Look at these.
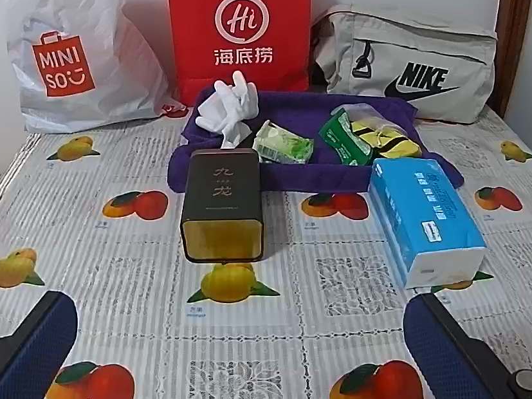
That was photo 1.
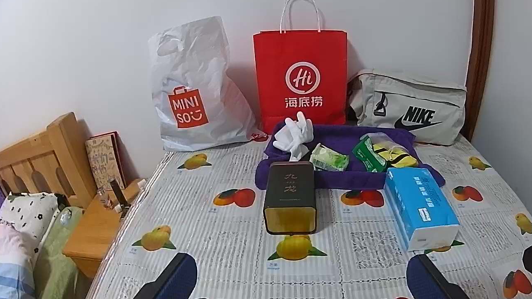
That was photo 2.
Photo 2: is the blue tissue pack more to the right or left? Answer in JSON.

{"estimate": "right"}

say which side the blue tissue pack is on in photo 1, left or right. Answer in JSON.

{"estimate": "right"}

